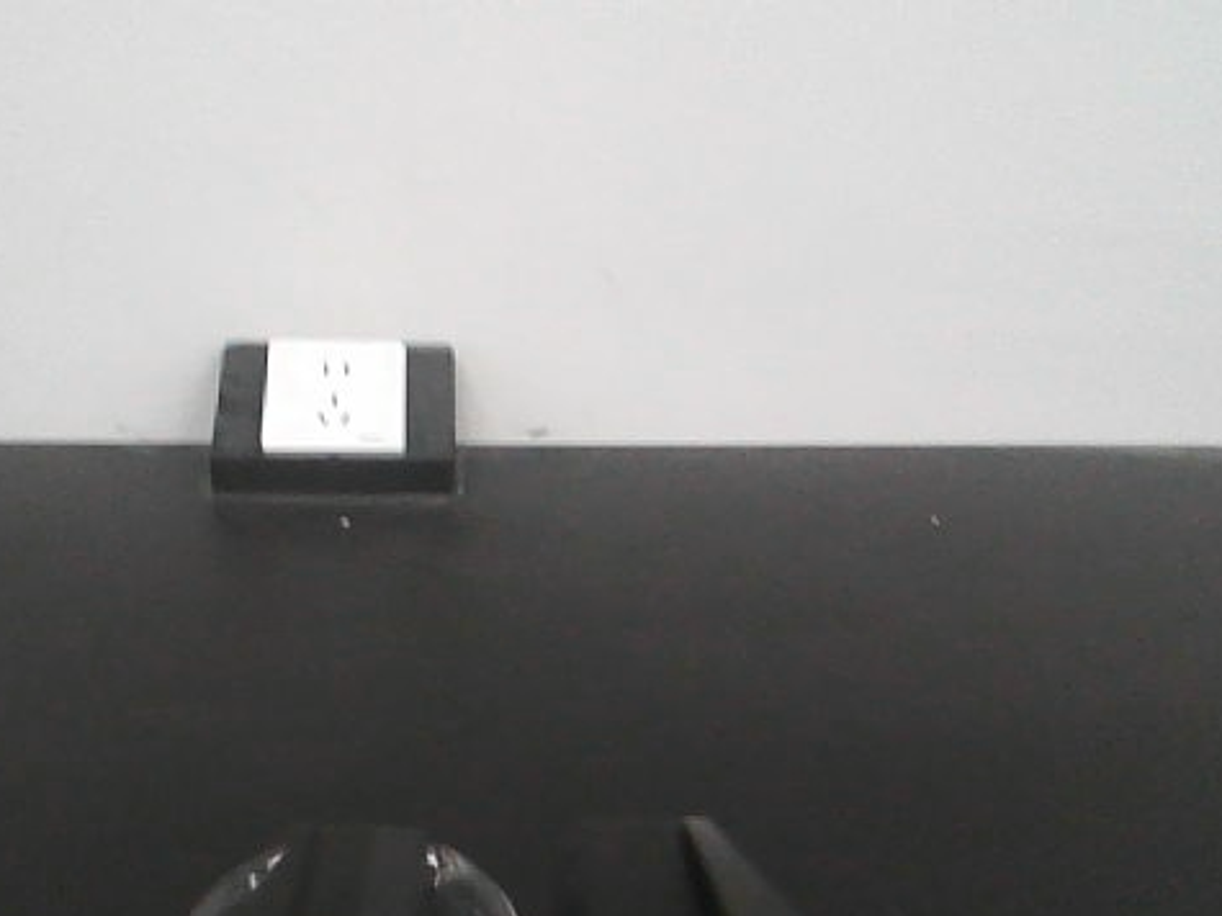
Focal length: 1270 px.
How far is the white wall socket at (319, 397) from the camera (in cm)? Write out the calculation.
Physical size ≈ 8.6 cm
Endpoints: (263, 397), (405, 397)
Size in pixels = 405 - 263 = 142 px
Distance from the camera = focal length * physical size / size in pixels = 1270 * 8.6 / 142 = 76.9 cm
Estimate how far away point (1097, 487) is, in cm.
79.5
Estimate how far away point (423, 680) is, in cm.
57.3
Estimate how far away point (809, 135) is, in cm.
76.5
